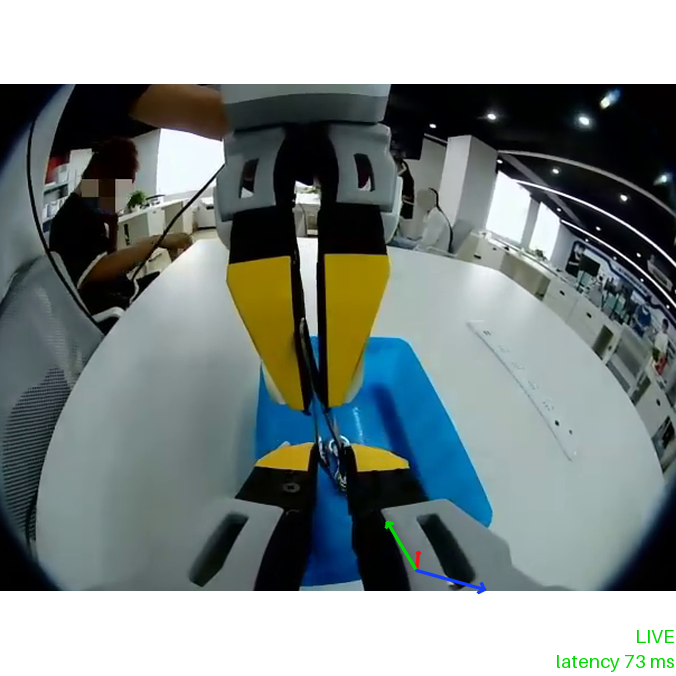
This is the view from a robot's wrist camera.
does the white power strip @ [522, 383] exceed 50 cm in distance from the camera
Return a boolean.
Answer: false
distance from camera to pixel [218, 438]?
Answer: roughly 15.6 cm
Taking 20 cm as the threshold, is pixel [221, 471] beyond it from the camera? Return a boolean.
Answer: false
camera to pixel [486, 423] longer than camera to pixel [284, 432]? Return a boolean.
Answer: true
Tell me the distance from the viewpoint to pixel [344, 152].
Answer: roughly 8.0 cm
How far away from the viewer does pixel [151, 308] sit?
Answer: roughly 27.7 cm
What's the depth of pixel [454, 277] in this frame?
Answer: roughly 59.5 cm
